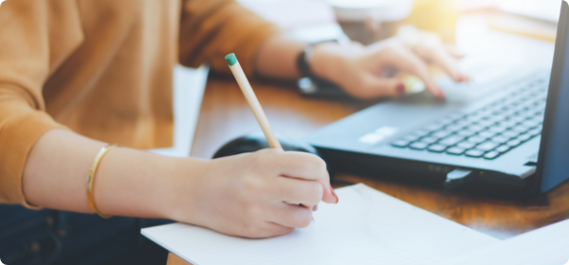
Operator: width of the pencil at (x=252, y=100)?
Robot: Around 0.008 m
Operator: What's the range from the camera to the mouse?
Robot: Around 0.620 m
